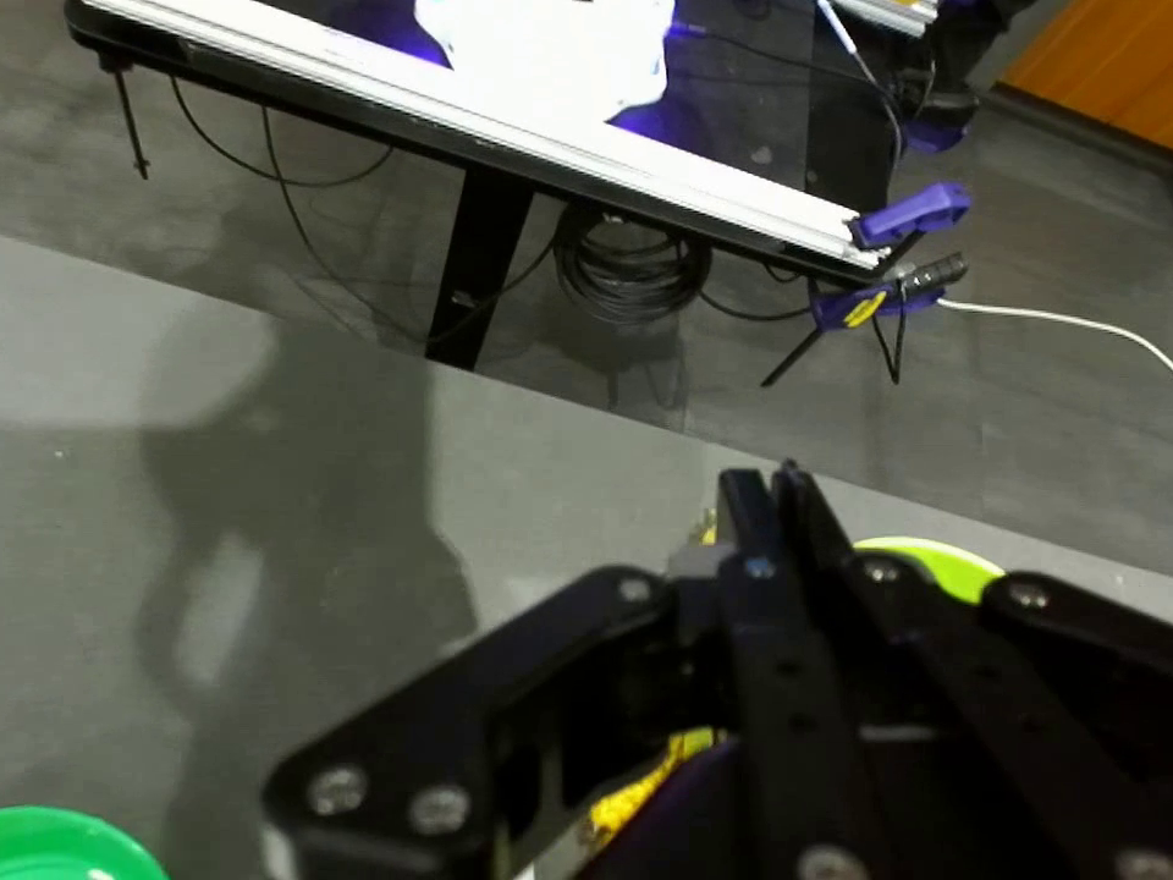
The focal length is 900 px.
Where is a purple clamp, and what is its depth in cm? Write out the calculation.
Position in the image: (929, 212)
Opposite edges: (852, 235), (968, 196)
Size in pixels = sqrt((968 - 852)**2 + (235 - 196)**2) = 122 px
Real size ~ 8.1 cm
Distance = focal length * real size / size in pixels = 900 * 8.1 / 122 = 59.8 cm
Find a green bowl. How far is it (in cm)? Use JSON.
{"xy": [16, 841], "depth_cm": 30.5}
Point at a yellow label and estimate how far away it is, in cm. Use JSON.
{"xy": [863, 309], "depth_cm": 75.7}
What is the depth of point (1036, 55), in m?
1.990
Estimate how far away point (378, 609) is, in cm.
39.7
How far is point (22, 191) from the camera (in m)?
1.368
